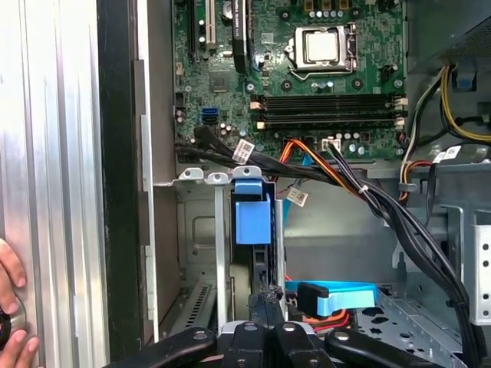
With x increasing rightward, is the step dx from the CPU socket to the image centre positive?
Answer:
no
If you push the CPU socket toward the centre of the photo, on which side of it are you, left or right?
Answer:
right
